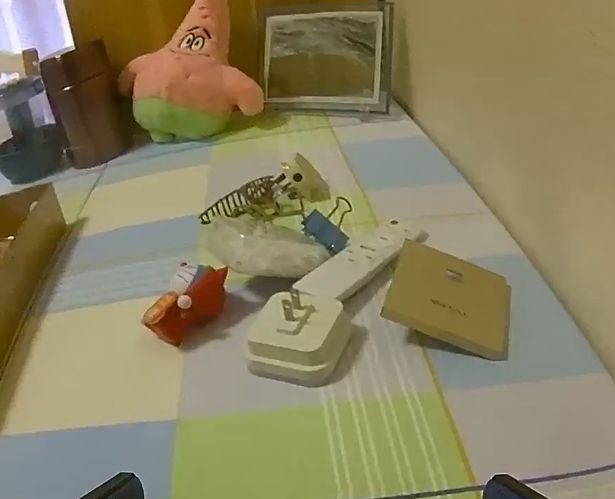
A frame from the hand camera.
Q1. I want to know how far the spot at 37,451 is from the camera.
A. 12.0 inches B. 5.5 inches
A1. A

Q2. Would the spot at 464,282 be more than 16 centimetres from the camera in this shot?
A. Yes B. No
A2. A

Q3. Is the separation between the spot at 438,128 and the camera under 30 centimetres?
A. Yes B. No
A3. B

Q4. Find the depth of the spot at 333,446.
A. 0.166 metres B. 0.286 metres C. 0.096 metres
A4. B

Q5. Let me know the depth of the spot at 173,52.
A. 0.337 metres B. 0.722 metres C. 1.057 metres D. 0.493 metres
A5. B

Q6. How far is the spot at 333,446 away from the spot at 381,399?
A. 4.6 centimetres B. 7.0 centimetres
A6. A

